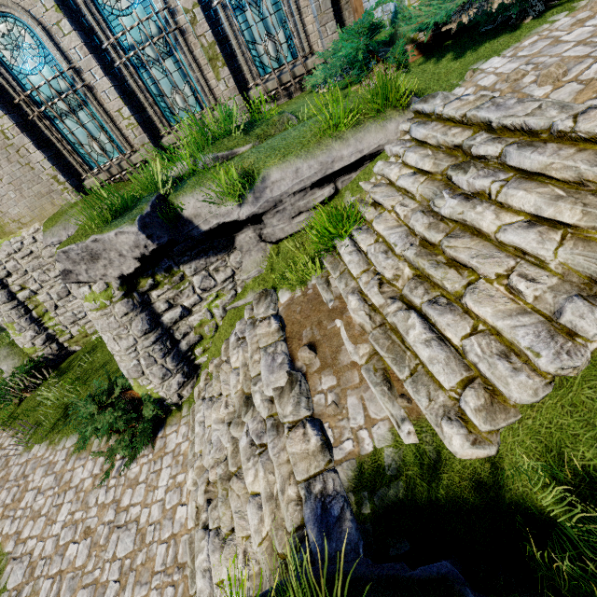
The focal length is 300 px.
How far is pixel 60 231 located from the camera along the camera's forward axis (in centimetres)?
829

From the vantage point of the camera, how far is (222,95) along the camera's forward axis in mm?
8734

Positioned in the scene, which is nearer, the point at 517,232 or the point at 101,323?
the point at 517,232

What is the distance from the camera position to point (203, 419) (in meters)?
6.28

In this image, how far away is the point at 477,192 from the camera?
358 cm

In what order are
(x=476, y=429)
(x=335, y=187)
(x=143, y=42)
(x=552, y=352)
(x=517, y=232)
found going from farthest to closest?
(x=143, y=42)
(x=335, y=187)
(x=517, y=232)
(x=476, y=429)
(x=552, y=352)

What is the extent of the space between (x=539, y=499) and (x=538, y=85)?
4.43m

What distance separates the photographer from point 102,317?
6.40m

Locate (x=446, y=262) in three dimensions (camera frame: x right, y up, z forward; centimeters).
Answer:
(178, 43, 359)

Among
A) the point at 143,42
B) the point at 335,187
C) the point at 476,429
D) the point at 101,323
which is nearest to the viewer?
the point at 476,429

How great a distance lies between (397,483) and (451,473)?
0.53 m

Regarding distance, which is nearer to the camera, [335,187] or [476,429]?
[476,429]

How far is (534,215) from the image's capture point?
2982mm

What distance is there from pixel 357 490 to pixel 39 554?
25.1 feet

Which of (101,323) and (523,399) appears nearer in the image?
(523,399)

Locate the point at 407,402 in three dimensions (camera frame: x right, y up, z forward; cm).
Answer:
(121, -116, 332)

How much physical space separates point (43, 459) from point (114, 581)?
464 cm

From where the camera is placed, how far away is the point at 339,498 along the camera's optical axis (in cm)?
310

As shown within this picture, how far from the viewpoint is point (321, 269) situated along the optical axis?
581 cm

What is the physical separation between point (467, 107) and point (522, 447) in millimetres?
4202

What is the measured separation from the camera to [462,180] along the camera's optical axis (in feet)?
12.1

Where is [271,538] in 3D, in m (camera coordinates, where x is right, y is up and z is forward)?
(-0.31, -2.79, 3.47)

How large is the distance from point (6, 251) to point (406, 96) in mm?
13307
